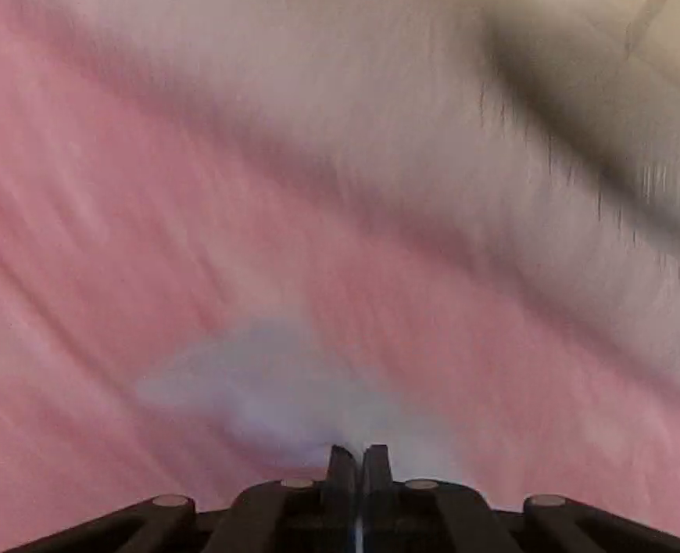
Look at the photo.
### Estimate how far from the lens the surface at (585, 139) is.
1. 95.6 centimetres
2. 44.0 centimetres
2

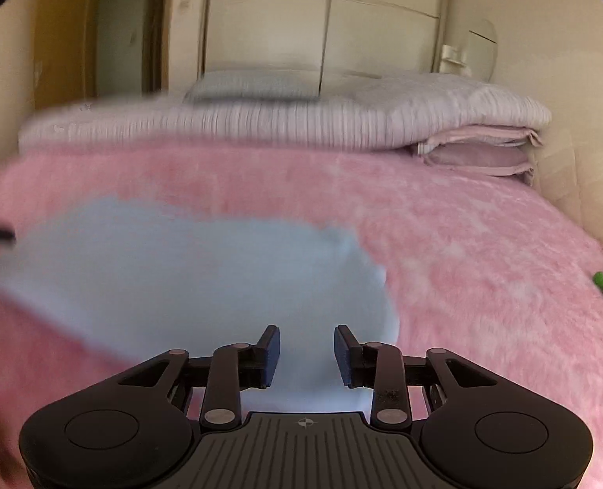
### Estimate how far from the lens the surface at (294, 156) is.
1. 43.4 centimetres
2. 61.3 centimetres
2

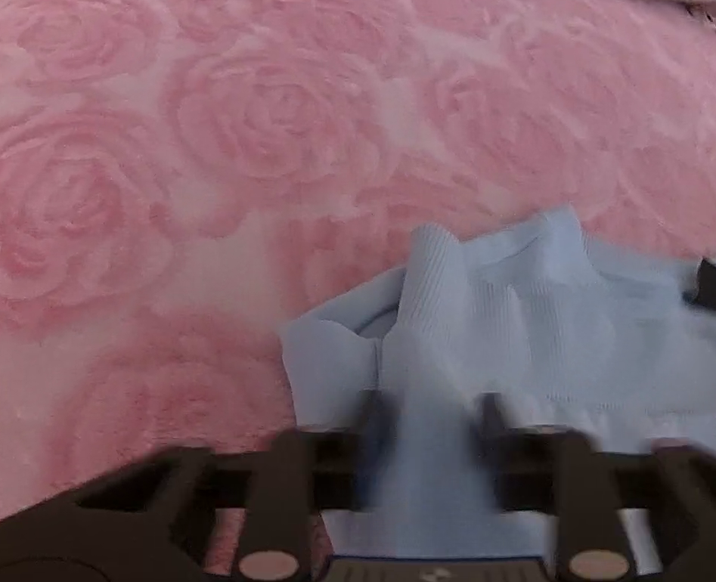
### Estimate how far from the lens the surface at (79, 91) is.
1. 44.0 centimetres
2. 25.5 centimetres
2

